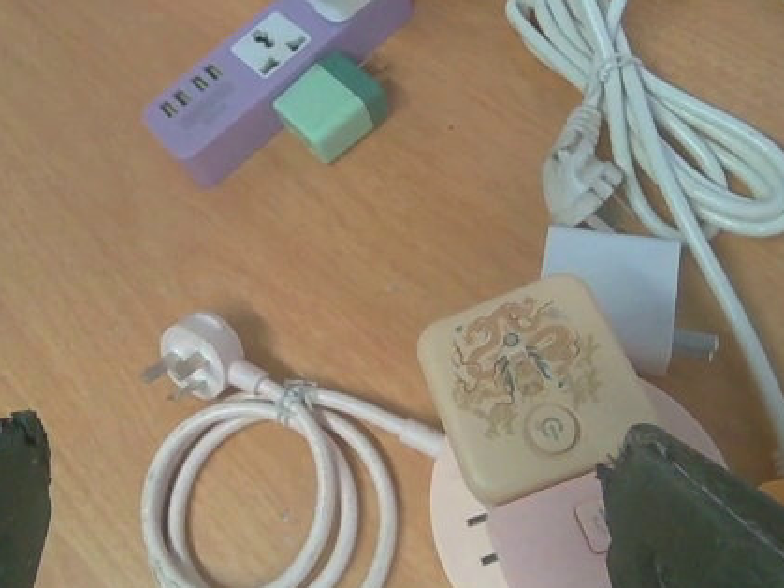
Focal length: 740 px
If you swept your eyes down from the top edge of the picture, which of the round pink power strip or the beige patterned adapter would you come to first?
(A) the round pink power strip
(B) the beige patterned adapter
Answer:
B
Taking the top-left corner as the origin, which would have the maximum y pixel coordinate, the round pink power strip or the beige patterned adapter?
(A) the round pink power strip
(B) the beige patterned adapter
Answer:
A
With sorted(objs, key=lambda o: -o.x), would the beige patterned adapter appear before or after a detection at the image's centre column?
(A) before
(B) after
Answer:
A
